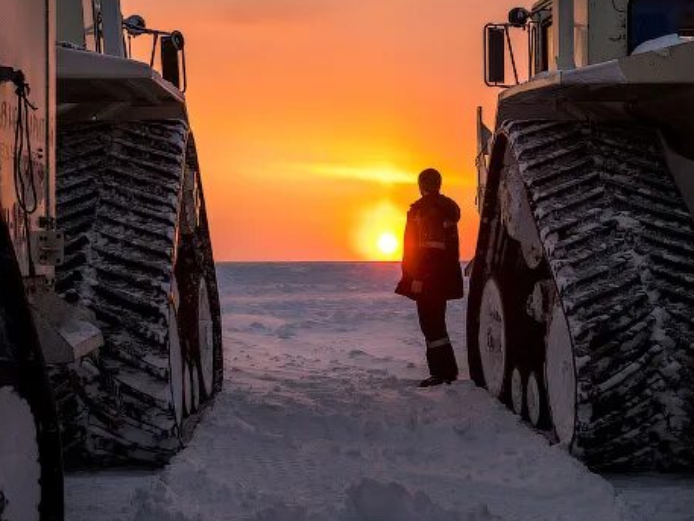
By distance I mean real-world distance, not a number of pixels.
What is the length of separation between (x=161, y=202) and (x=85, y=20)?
3.29m

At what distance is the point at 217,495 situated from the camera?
14.2 ft

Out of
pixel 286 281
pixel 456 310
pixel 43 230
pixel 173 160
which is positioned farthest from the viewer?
pixel 286 281

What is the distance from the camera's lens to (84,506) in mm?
4172

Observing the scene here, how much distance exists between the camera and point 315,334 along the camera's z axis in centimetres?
1190

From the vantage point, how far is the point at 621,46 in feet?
25.5

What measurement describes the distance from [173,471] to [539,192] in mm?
2318

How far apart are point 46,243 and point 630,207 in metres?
2.78

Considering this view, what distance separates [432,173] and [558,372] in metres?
3.77

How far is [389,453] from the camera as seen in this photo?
525cm

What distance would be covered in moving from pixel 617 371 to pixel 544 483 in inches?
24.6

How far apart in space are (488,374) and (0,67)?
14.3 feet

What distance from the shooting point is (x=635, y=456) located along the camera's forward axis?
15.7 ft

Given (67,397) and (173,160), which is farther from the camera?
(173,160)

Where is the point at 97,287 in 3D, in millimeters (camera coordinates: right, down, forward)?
(-1155, 121, 4916)

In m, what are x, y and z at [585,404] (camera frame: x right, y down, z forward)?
(1.07, 0.64, 4.77)

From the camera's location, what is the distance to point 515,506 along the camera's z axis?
4.26 metres

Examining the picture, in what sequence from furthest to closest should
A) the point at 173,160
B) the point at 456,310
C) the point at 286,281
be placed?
1. the point at 286,281
2. the point at 456,310
3. the point at 173,160

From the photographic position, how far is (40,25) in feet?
13.9

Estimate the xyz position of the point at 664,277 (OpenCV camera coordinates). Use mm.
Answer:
(1489, 75, 4910)

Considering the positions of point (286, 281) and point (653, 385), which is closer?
point (653, 385)

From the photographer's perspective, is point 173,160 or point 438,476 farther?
point 173,160

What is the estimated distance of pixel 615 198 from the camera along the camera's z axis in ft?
17.1
